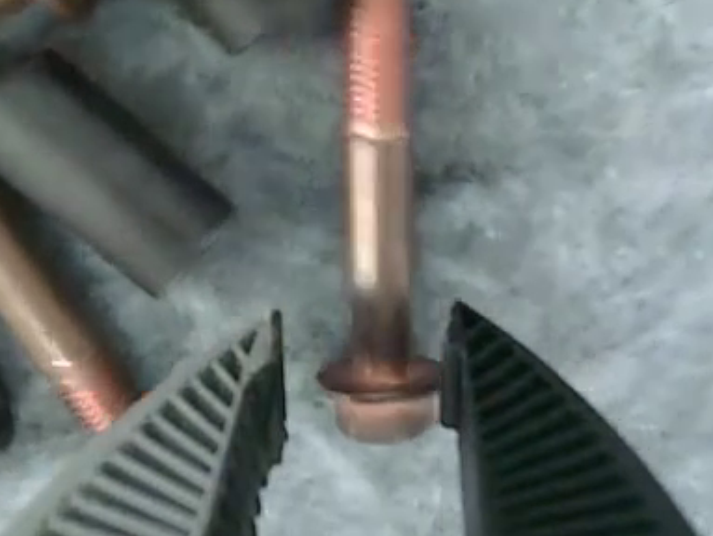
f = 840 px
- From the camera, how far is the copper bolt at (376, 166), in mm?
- 121 millimetres
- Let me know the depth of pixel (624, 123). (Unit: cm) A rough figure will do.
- 12 centimetres
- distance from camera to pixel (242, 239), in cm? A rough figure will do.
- 13 centimetres
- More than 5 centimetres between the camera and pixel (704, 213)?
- Yes
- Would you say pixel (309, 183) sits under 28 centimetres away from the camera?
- Yes
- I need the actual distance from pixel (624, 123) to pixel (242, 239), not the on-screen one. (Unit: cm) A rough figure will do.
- 6 centimetres
